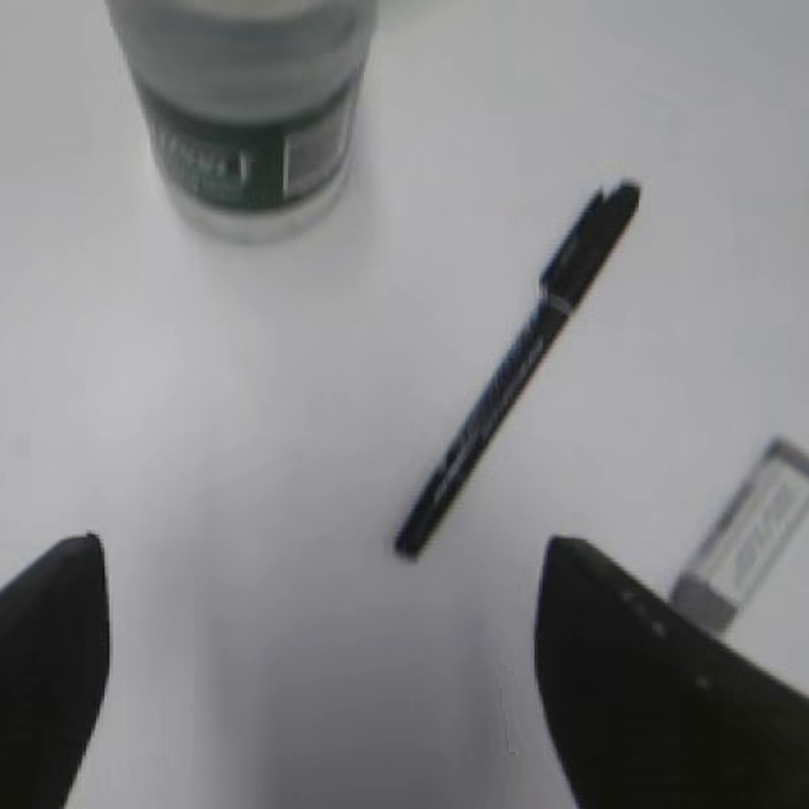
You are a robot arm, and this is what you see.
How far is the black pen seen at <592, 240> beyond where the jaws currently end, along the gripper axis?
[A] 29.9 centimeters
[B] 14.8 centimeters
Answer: B
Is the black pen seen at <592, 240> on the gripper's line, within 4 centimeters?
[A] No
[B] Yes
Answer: A
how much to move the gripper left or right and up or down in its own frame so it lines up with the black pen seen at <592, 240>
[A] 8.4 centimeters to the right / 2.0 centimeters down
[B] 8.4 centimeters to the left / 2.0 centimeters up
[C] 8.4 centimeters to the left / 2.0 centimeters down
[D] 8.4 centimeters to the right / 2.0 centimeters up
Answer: D
